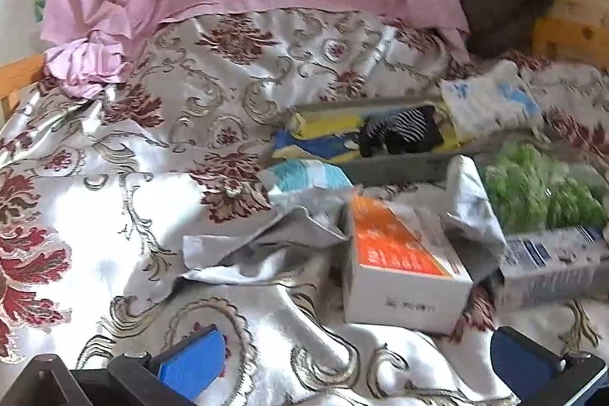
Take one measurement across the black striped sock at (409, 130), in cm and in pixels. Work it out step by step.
Physical span ≈ 9.5 cm
Edge pixels: (359, 141), (436, 125)
Span in the image = √((436 - 359)² + (141 - 125)²) = 79 px
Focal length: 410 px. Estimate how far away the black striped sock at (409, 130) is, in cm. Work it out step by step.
Depth = focal length × physical span / span in the image = 410 × 9.5 / 79 = 49.3 cm
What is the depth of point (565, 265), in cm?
29.8
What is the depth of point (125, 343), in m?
0.240
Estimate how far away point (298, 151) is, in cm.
43.5
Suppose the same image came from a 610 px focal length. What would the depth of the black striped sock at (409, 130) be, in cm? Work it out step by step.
Depth = focal length × physical span / span in the image = 610 × 9.5 / 79 = 73.4 cm
